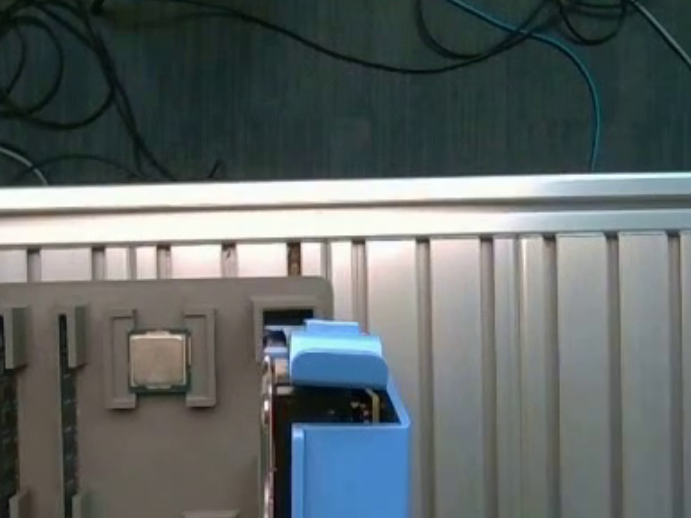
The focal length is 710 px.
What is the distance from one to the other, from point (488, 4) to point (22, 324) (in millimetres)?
1161

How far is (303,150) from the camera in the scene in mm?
1296

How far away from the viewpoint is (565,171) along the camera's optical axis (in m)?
1.351

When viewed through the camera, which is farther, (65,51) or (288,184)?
(65,51)

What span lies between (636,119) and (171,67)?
85.4 centimetres

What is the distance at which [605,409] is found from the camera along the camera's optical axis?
0.456 m

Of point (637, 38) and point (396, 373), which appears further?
point (637, 38)

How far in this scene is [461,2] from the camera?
134.4cm

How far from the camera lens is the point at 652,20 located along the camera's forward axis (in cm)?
137.8

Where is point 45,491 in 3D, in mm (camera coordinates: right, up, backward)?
(-179, -140, -405)

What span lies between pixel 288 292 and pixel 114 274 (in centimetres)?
10.7

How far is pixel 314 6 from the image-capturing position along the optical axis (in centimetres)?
131.2

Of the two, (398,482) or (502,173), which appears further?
(502,173)

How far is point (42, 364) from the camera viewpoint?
408 millimetres

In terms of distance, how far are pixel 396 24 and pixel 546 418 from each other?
1022 mm

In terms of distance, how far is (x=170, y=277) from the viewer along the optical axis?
42.8 centimetres

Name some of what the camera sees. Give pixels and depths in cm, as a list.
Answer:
- grey fixture tray (162,475): 41.4 cm
- processor (162,360): 40.6 cm

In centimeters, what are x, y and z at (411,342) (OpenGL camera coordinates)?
(4.0, -5.2, -44.5)
